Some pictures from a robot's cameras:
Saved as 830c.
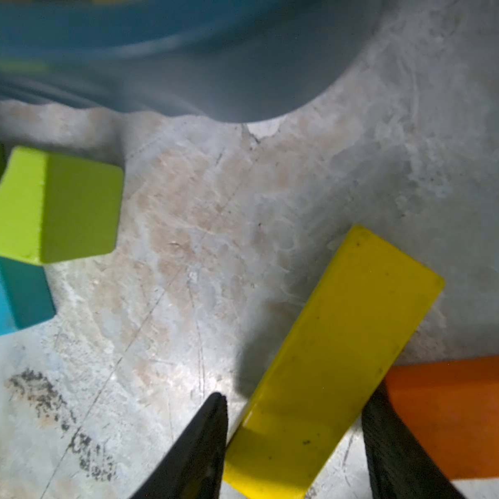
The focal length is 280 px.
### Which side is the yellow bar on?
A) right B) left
A

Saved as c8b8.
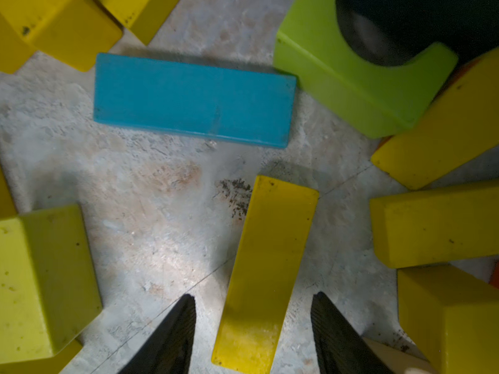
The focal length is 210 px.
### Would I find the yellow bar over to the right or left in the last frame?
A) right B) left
A

